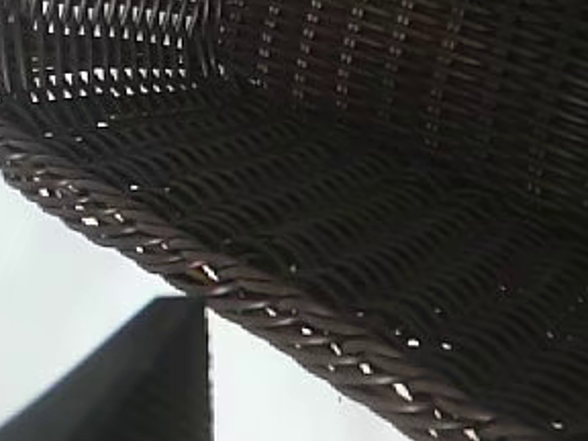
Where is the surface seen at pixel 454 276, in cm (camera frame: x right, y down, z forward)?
(4.3, 1.5, 28.2)

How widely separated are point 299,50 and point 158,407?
0.279m

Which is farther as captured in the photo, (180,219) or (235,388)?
(235,388)

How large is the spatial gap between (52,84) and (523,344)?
189mm

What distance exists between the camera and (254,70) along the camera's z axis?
38.7cm

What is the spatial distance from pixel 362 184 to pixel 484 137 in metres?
0.042

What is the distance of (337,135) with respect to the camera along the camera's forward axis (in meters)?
0.363

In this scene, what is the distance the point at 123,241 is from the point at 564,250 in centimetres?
12.6

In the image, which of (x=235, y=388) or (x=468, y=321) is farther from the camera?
(x=235, y=388)

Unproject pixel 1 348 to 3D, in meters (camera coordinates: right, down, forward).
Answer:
(-0.121, 0.052, 0.475)

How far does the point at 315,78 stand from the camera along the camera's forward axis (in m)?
0.370

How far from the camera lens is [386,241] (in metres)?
0.296

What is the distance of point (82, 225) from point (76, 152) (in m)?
0.034

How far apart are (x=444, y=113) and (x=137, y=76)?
0.113 m

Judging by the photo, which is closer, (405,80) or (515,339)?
(515,339)

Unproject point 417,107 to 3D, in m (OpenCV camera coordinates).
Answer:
(0.041, -0.037, 0.345)

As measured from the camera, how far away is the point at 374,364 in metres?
0.247

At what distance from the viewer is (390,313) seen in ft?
0.860

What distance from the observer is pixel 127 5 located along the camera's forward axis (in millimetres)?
379

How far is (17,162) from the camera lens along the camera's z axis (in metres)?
0.328

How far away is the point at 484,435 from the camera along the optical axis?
22.9 centimetres
